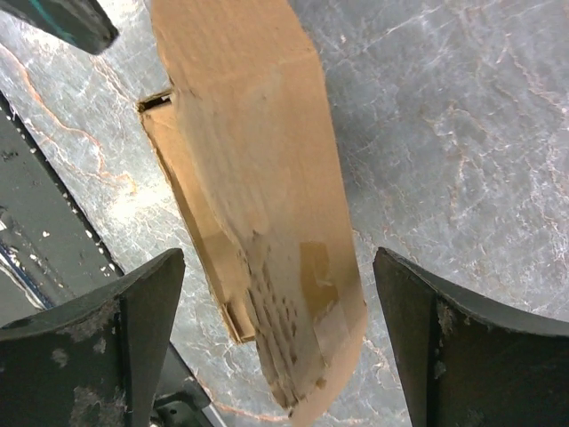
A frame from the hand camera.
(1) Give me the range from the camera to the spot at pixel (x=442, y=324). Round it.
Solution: The camera is 9 centimeters from the spot at pixel (x=442, y=324).
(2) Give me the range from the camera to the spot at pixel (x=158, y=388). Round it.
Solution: The camera is 30 centimeters from the spot at pixel (x=158, y=388).
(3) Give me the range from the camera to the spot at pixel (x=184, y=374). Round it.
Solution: The camera is 29 centimeters from the spot at pixel (x=184, y=374).
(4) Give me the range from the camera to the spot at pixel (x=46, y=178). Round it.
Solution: The camera is 22 centimeters from the spot at pixel (x=46, y=178).
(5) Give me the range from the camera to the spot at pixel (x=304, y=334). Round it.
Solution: The camera is 12 centimeters from the spot at pixel (x=304, y=334).
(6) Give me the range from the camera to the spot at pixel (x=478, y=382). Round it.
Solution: The camera is 7 centimeters from the spot at pixel (x=478, y=382).
